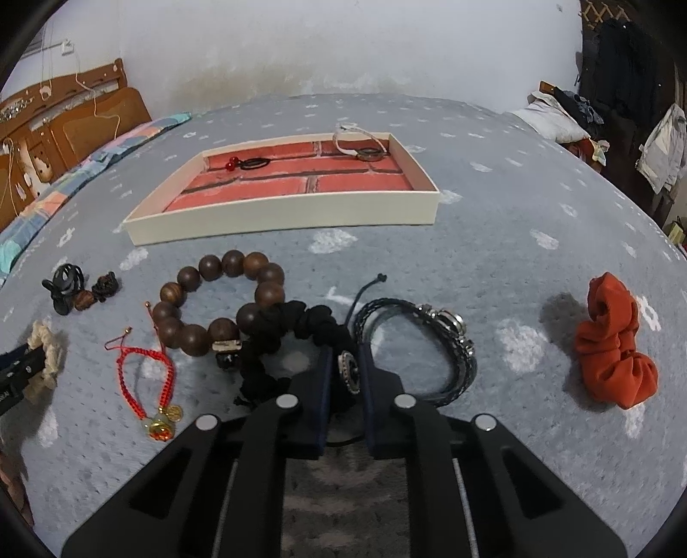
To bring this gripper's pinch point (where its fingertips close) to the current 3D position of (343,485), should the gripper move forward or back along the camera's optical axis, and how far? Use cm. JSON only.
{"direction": "back", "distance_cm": 3.9}

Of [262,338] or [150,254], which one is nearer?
[262,338]

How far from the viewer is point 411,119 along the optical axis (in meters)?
0.620

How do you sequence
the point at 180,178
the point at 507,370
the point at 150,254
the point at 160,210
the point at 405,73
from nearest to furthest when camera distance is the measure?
the point at 507,370 < the point at 150,254 < the point at 160,210 < the point at 180,178 < the point at 405,73

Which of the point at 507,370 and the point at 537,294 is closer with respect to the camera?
the point at 507,370

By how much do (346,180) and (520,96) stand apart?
5.697 ft

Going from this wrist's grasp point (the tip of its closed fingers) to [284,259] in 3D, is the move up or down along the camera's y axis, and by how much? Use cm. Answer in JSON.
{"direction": "up", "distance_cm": 5.4}

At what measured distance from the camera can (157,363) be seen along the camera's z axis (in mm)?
129

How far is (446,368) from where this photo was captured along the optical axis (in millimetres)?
130

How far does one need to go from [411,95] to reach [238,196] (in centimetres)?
141.4

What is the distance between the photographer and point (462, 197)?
0.907ft

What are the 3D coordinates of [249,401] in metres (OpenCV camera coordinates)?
(-0.047, 0.060, 0.116)

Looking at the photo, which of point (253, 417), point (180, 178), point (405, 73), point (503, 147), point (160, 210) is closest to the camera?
point (253, 417)

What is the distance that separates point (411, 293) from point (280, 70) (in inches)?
60.09

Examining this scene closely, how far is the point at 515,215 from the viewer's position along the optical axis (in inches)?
9.84

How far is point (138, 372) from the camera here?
0.401 feet

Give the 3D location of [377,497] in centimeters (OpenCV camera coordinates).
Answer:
(1.4, 9.2, 8.5)

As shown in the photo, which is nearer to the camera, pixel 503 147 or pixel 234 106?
pixel 503 147

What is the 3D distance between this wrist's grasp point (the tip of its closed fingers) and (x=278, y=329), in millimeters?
37

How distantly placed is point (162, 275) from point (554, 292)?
0.332 metres

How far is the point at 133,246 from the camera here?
23.4 centimetres

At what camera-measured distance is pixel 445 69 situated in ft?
3.462

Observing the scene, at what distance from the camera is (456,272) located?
18.2 cm

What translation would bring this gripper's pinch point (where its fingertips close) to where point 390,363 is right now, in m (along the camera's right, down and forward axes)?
(0.023, 0.007, 0.005)

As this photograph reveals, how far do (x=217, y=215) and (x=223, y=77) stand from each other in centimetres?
149.5

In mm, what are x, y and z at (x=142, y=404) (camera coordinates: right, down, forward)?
(-116, 70, 107)

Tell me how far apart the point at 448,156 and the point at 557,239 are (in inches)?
9.61
